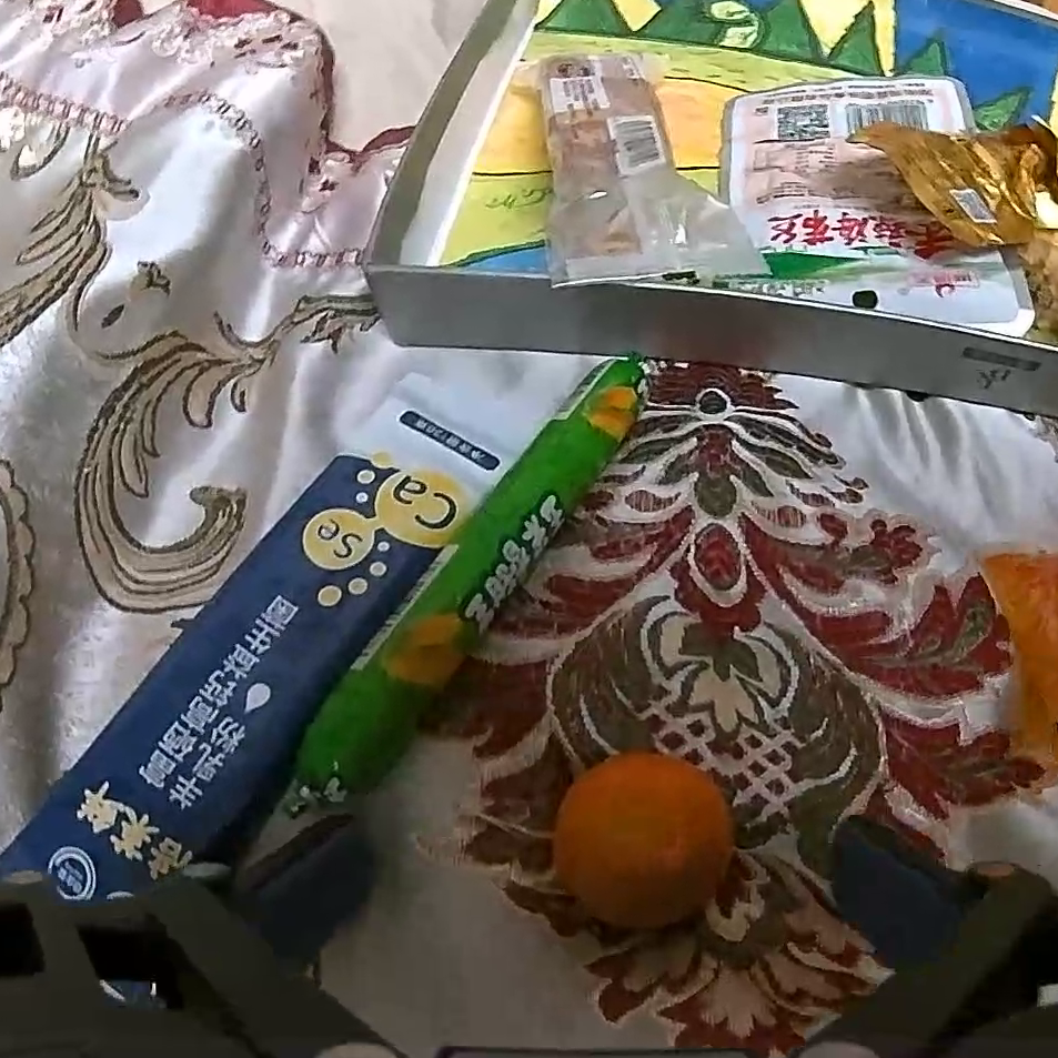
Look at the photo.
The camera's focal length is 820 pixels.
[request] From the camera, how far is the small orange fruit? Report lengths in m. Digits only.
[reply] 0.144
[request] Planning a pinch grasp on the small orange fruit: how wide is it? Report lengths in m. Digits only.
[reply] 0.035
